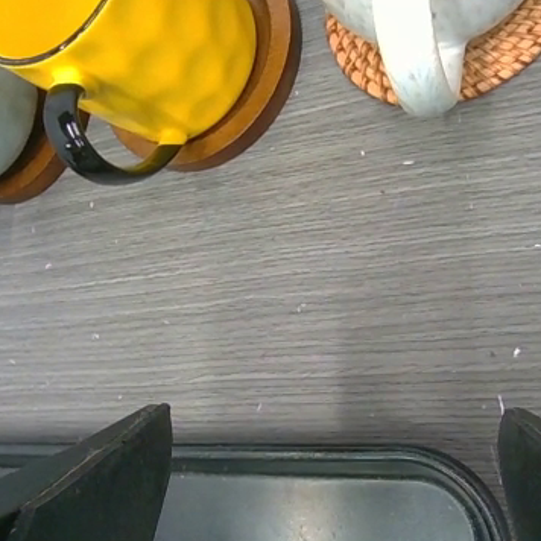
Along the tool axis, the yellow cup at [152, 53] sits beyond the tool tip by 14.3 cm.
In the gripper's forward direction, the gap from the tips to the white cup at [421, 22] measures 9.2 cm.
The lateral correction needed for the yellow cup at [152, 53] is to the left.
